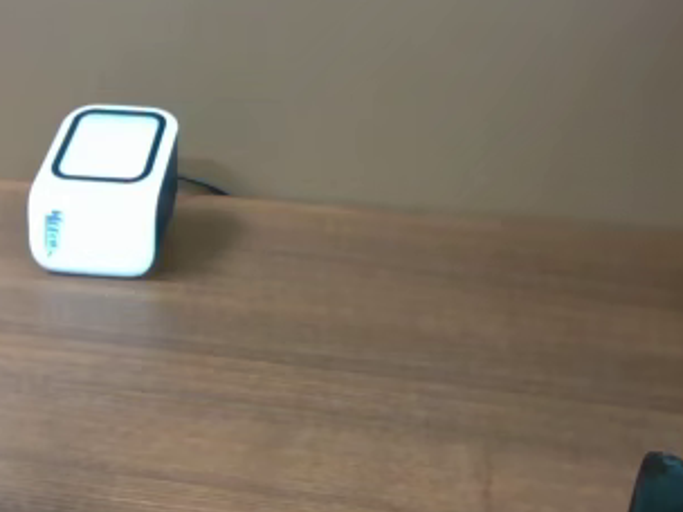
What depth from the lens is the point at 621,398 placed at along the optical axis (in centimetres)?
42.9

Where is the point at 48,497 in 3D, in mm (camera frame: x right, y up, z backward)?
(-133, -110, -326)

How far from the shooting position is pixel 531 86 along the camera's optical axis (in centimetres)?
58.0

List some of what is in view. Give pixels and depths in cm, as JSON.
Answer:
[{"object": "white scanner", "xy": [106, 187], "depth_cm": 48.4}, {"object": "wooden table", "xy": [468, 378], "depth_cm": 43.6}]

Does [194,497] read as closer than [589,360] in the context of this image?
Yes

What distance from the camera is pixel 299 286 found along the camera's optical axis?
1.675 ft

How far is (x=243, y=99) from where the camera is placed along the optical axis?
1.942 ft

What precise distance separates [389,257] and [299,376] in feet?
0.534

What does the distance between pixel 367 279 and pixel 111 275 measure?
18.1 centimetres

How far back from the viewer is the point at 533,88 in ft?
1.907

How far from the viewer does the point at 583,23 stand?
0.556 meters

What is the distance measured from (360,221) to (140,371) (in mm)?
256

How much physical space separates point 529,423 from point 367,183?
0.278m

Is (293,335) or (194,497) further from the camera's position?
(293,335)

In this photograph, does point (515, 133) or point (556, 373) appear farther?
point (515, 133)

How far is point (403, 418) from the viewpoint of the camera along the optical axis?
0.398 metres

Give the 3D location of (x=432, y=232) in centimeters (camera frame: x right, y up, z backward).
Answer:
(7.3, 2.0, -60.3)

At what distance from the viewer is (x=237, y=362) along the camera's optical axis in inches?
16.88
